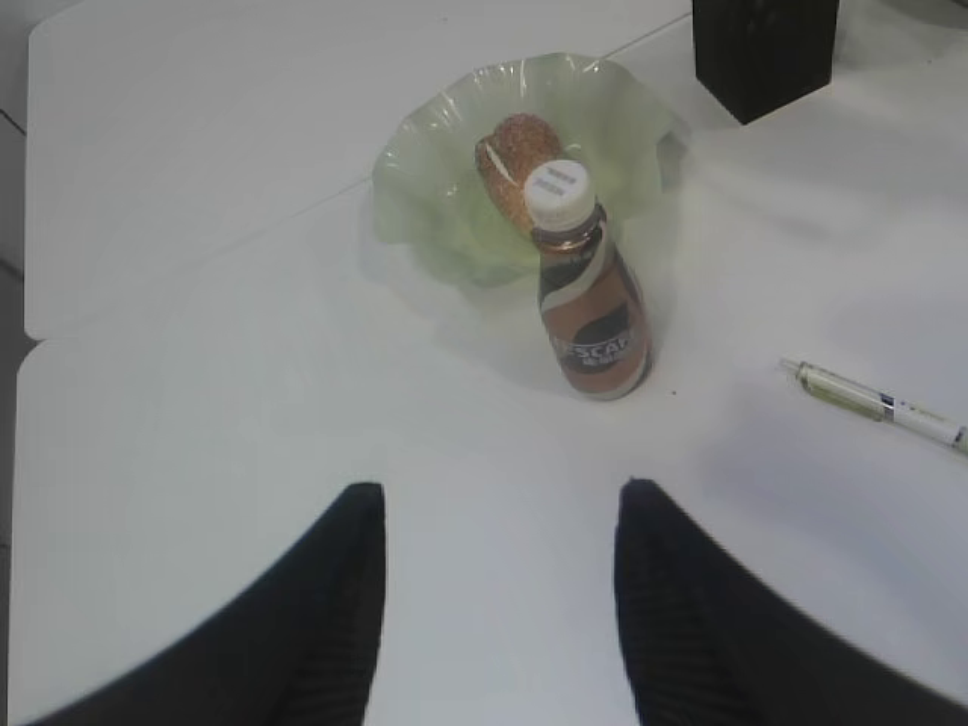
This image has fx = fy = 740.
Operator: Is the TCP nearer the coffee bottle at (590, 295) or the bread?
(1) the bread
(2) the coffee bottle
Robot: 2
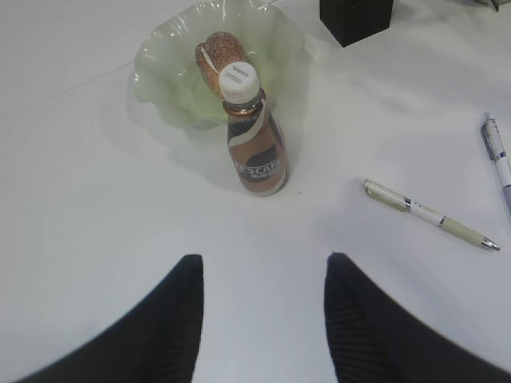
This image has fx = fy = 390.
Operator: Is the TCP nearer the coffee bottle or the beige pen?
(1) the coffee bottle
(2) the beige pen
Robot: 1
